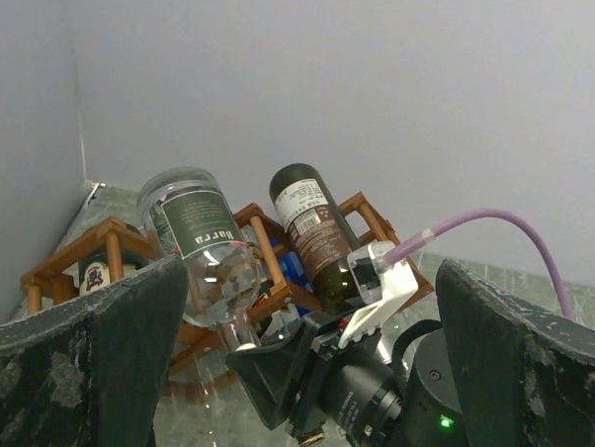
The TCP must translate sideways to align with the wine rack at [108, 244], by 216 millimeters to the left.
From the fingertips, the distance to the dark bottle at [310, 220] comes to 351 millimeters.
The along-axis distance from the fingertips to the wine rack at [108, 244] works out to 161 millimeters.
